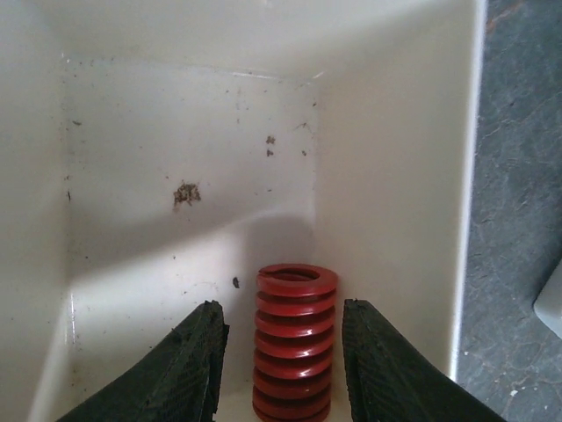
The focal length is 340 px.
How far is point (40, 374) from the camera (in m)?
0.102
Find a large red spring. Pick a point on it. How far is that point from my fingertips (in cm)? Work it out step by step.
Where the fingertips would meet: pixel (288, 335), depth ≈ 9.5 cm
Large red spring: pixel (295, 298), depth ≈ 11.1 cm
Forward = object depth - fingertip depth = 11.1 - 9.5 = 1.6 cm
Right of the fingertips ≈ 0.2 cm
Down from the fingertips ≈ -0.7 cm
Distance = √(forward² + right² + down²) = √(1.6² + 0.2² + (-0.7)²) = 1.8 cm
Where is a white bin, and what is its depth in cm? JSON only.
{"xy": [132, 98], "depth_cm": 11.6}
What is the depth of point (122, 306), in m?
0.121
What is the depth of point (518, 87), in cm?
17.7
